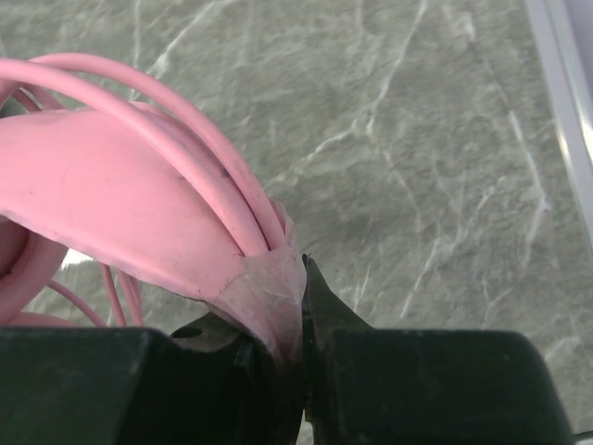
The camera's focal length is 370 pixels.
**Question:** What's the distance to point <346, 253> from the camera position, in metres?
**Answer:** 0.348 m

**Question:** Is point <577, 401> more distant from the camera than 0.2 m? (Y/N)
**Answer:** Y

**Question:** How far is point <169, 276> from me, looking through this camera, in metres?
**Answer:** 0.076 m

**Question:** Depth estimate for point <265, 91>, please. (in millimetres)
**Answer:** 360 mm

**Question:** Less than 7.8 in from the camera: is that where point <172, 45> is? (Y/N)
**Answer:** N

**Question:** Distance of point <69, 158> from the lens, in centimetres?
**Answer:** 9.1 cm

